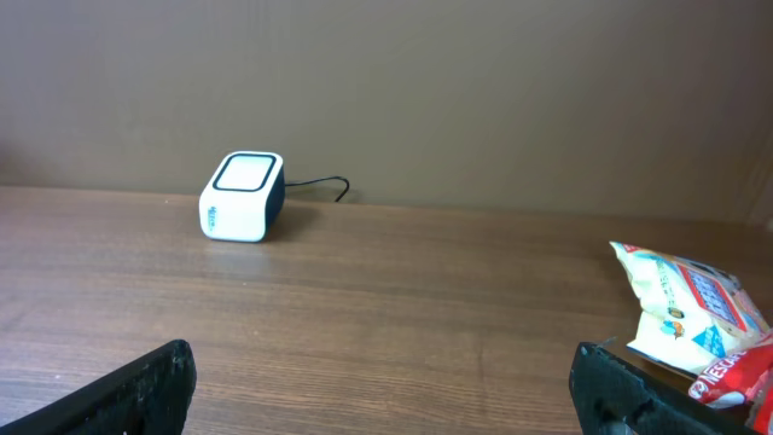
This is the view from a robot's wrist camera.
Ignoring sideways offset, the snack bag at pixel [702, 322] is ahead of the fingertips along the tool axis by 7.7 in.
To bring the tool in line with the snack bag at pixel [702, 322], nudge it right.
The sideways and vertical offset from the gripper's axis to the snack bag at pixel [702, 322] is 10.7 in to the right and 5.8 in down.
